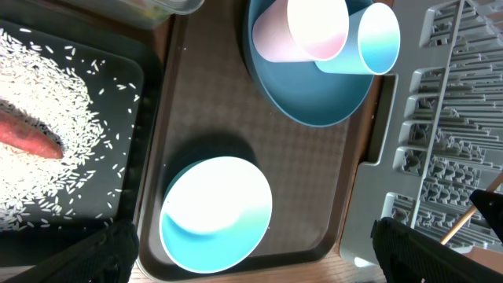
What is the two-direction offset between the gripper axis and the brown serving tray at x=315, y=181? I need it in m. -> Go 0.09 m to the right and 0.15 m down.
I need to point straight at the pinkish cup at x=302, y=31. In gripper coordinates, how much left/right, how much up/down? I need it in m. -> In the gripper's own frame, pointing the fingers straight at the pinkish cup at x=302, y=31 calls for a shift of 0.05 m to the right and 0.06 m up.
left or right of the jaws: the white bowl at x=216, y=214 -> Left, I think.
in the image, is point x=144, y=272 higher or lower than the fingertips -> In the image, point x=144, y=272 appears lower than the fingertips.
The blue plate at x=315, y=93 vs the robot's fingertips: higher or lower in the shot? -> The blue plate at x=315, y=93 is higher in the shot.
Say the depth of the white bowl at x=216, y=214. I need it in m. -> Estimated at 0.30 m.
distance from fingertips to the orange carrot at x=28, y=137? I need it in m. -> It's 0.20 m.
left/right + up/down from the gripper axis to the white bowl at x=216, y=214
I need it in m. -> To center the white bowl at x=216, y=214 on the tool axis, the gripper moves 0.04 m to the left and 0.13 m down.
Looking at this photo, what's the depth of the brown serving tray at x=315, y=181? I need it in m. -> Maybe 0.38 m.
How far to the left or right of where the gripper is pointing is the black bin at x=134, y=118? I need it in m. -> Probably 0.11 m to the left.
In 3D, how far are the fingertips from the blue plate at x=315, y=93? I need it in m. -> I estimate 0.29 m.
